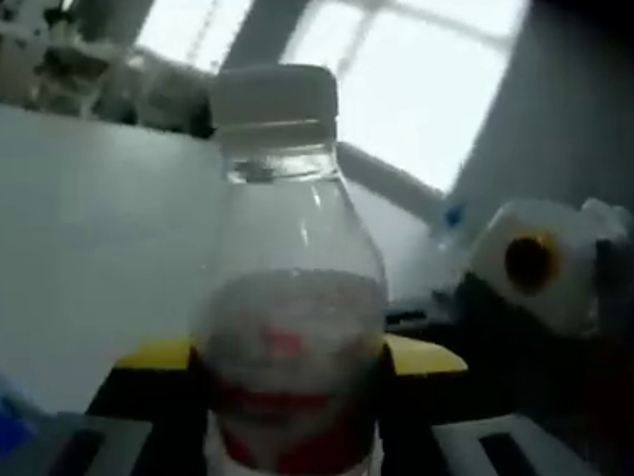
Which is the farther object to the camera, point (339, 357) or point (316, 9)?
point (316, 9)

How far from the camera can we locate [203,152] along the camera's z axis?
118.1 centimetres

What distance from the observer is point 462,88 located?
2.17 metres

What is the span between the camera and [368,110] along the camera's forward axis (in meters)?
2.49

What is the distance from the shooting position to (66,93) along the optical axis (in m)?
1.93

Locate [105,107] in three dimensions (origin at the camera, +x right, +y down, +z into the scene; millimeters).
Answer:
(-1553, -920, 2170)

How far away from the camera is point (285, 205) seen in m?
0.09

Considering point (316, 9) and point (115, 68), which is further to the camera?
point (316, 9)

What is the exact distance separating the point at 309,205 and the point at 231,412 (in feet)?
0.20

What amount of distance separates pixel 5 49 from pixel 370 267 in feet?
10.35

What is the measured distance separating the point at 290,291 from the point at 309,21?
3.11 meters

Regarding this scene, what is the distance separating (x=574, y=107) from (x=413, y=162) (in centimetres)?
123.5

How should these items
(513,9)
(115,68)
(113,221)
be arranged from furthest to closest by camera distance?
(115,68) → (513,9) → (113,221)

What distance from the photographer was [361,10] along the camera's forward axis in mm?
2407

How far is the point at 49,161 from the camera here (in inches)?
22.24

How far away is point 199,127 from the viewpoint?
251.0cm

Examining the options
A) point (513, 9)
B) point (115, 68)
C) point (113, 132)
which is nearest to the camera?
point (113, 132)

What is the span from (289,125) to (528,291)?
132mm

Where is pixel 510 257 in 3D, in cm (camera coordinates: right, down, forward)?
(9.2, 1.2, 15.3)

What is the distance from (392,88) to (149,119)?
1.76 meters

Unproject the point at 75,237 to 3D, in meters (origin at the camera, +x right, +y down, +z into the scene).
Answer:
(-0.348, 0.010, 0.435)

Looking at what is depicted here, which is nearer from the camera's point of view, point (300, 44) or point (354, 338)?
point (354, 338)

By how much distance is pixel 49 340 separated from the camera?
0.905ft
